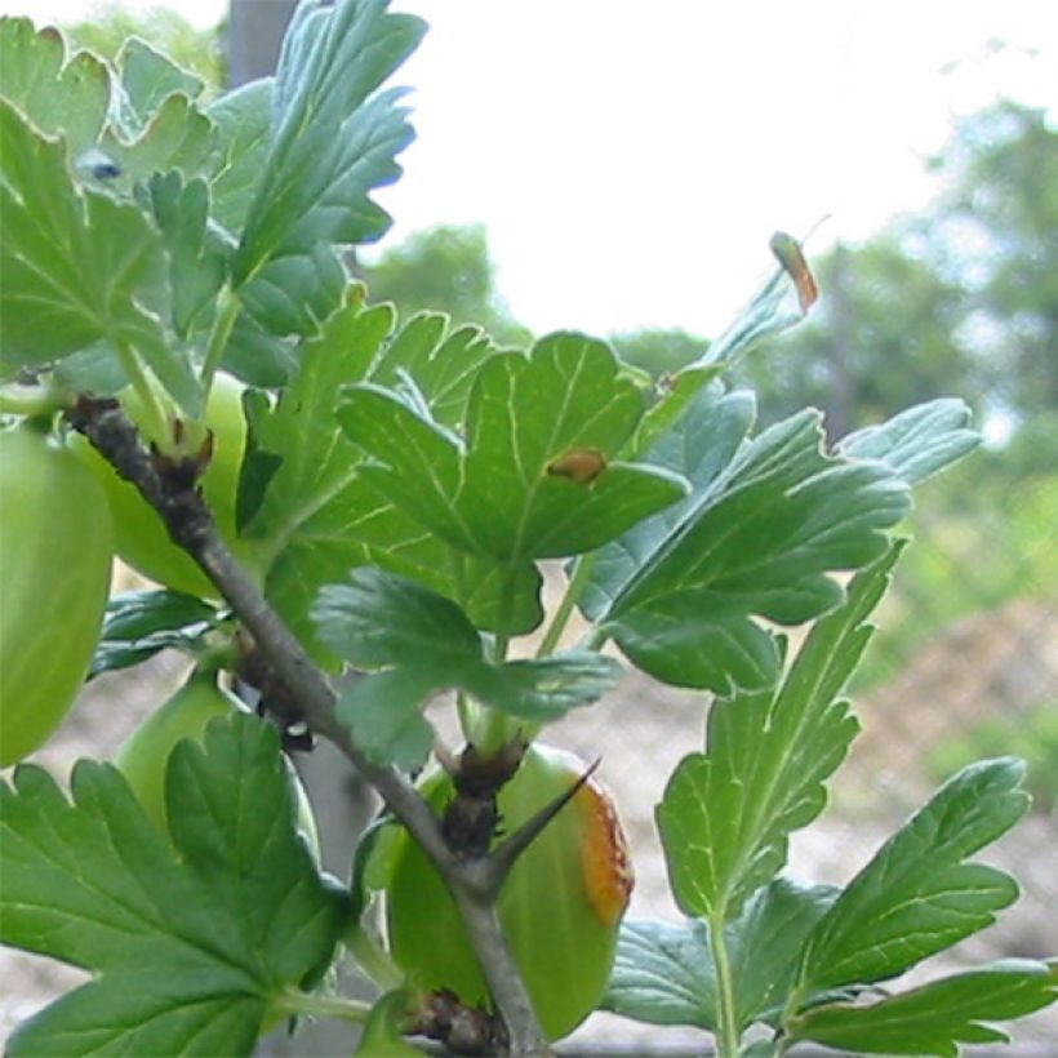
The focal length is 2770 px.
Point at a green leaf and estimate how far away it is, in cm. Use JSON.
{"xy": [765, 764], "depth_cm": 21.7}
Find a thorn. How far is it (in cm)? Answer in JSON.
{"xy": [533, 828], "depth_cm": 19.2}
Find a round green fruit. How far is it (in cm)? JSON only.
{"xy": [530, 899], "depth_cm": 19.9}
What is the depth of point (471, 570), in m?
0.20
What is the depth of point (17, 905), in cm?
19.7
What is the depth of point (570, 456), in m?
0.19
